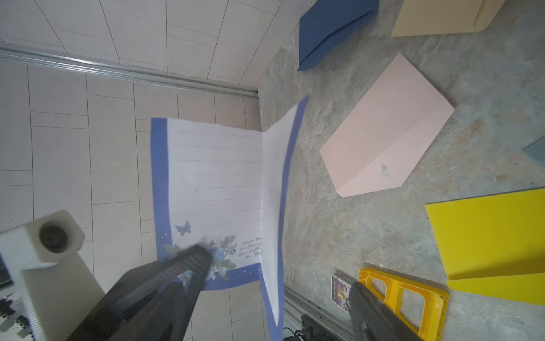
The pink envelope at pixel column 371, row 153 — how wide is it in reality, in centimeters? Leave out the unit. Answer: 14.9
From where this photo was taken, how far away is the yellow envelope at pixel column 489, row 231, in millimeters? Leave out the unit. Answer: 229
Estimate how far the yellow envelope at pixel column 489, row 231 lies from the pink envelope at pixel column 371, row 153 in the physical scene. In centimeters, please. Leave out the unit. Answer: 17.8
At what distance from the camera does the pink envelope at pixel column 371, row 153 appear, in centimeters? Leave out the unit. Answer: 35.6
